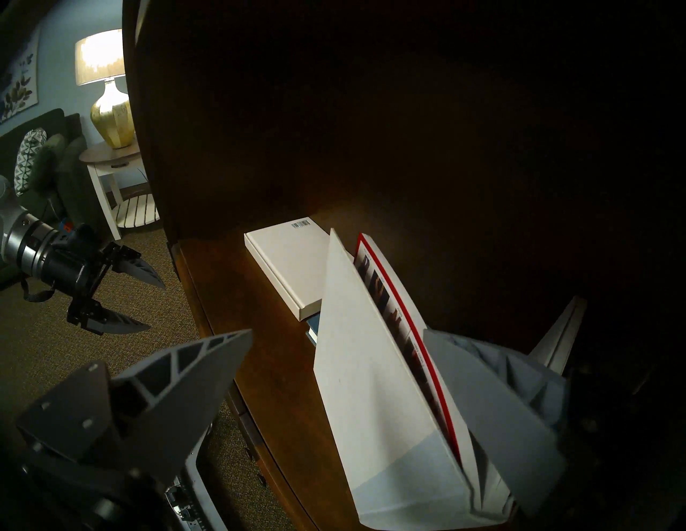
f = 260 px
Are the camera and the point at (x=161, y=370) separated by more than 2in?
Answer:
Yes
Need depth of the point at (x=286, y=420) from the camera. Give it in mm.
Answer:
The point at (x=286, y=420) sits about 311mm away.
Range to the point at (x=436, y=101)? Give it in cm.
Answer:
Approximately 27.4cm.
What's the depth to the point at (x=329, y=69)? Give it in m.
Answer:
It's about 0.391m away.
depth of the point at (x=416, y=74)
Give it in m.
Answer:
The point at (x=416, y=74) sits about 0.278m away.
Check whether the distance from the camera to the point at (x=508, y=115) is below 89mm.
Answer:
No
